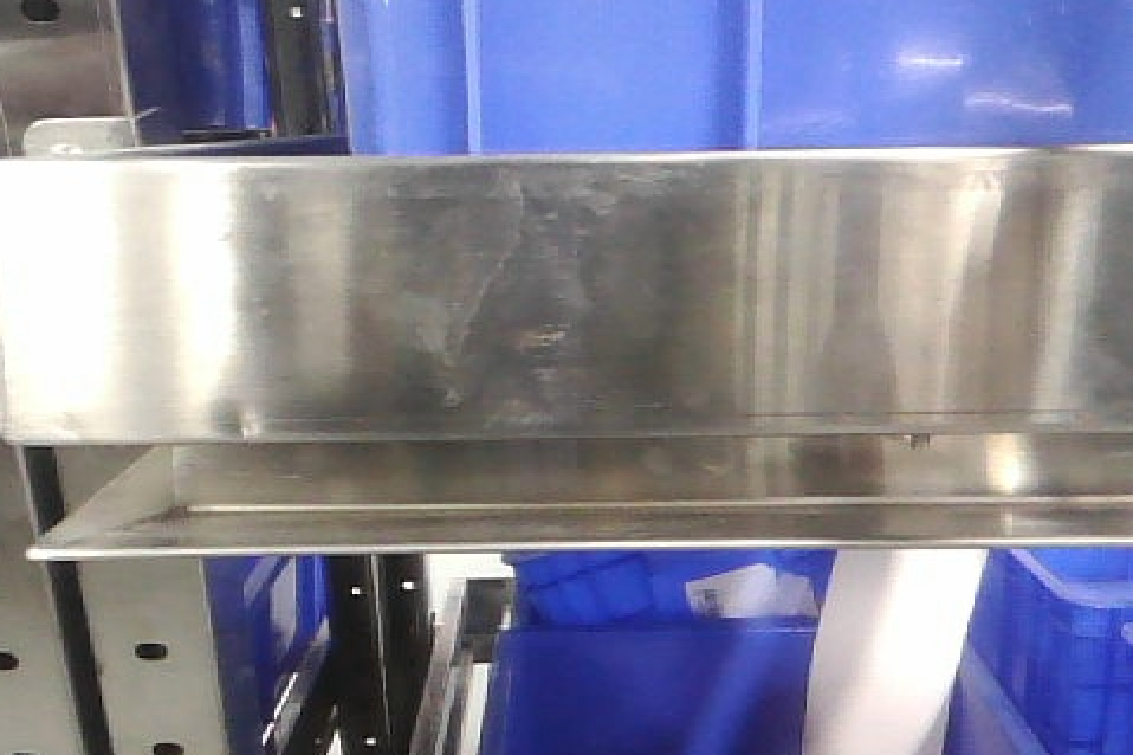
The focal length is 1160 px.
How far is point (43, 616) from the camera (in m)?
0.457
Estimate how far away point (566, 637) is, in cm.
90.9
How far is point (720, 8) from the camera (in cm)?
27.9
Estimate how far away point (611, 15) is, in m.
0.279
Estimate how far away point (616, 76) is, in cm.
28.3
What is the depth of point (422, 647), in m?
1.281
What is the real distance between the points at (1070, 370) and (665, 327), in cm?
10.0
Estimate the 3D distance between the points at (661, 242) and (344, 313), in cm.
7.9
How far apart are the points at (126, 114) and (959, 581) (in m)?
0.667
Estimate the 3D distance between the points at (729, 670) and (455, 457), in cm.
62.1
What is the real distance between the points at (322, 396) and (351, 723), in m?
1.059
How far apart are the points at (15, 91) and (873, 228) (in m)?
0.288
